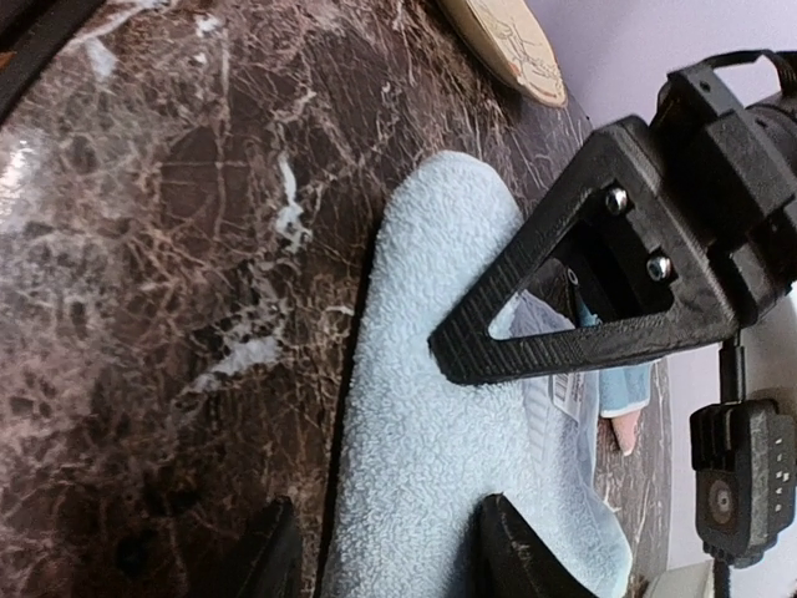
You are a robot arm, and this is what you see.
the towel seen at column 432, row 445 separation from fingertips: 21 mm
